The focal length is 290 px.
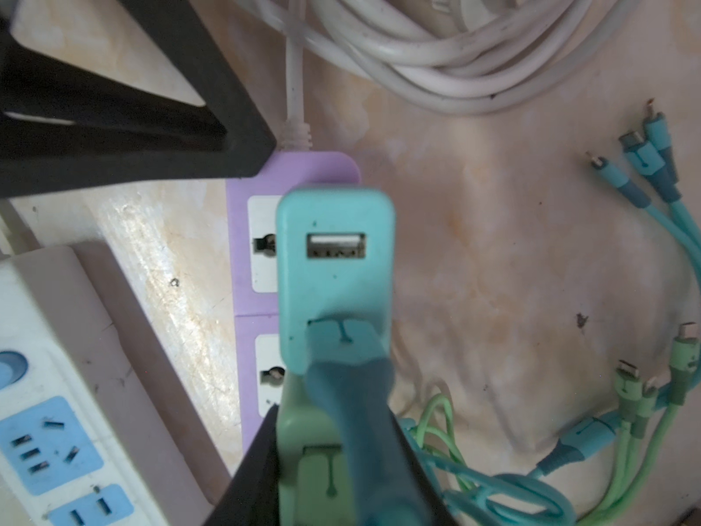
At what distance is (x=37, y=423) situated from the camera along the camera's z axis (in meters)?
0.11

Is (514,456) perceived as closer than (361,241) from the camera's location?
No

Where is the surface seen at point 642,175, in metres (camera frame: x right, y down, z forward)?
(0.138, -0.040, 0.150)

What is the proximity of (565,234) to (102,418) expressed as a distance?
0.730ft

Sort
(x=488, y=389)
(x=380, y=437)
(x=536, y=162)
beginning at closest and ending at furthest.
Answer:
(x=380, y=437)
(x=536, y=162)
(x=488, y=389)

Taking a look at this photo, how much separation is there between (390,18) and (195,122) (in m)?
0.07

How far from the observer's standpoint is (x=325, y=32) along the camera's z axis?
0.11 meters

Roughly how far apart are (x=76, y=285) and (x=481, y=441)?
0.706 feet

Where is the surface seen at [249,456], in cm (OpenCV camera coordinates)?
(-2.5, 4.4, 7.2)

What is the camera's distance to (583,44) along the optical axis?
124 millimetres

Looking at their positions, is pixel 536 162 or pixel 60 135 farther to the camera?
pixel 536 162

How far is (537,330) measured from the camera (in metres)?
0.17

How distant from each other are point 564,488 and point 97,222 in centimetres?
28.5

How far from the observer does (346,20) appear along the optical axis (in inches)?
3.67

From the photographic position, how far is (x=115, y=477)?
119 mm

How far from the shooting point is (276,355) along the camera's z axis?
11.5 centimetres

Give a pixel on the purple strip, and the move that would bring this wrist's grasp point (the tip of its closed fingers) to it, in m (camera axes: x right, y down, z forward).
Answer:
(297, 174), offset (-0.011, -0.076, 0.006)

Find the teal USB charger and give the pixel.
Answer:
(336,272)

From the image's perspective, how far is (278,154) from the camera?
3.95 inches
